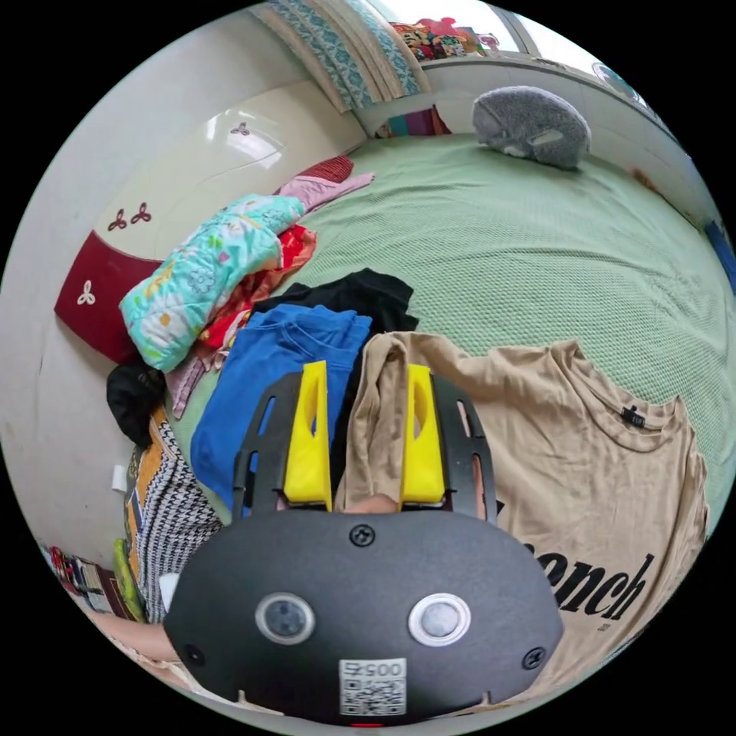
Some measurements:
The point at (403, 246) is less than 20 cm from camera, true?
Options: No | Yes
No
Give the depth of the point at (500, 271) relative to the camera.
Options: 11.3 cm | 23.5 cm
23.5 cm
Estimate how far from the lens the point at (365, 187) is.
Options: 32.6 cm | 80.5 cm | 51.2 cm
51.2 cm
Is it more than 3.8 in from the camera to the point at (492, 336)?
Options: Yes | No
Yes
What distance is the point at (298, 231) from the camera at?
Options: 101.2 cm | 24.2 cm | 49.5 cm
49.5 cm
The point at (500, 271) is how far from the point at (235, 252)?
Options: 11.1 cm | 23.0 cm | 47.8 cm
47.8 cm
